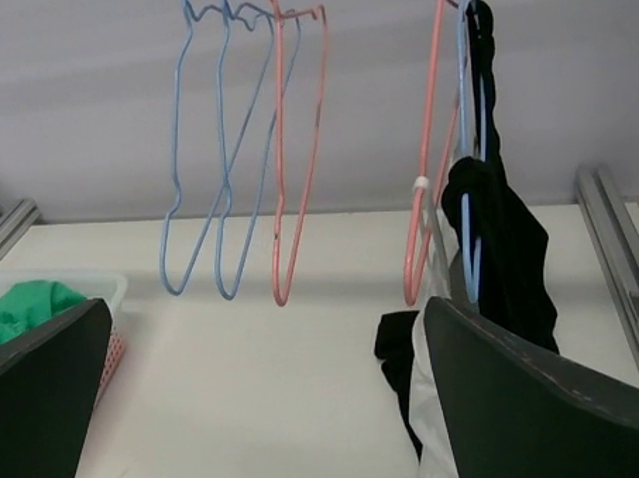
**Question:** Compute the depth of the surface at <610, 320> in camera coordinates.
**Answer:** ~25.8 inches

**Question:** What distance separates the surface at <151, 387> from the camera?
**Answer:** ~27.1 inches

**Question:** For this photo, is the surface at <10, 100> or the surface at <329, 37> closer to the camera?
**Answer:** The surface at <329, 37>

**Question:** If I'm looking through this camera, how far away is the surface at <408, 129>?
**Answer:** ~32.2 inches

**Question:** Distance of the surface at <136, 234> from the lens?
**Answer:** ~37.8 inches

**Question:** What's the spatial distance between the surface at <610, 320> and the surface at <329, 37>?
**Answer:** ~19.4 inches

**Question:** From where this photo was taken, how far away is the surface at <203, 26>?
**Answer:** ~30.1 inches

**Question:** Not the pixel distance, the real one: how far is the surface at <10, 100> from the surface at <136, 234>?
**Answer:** ~12.3 inches

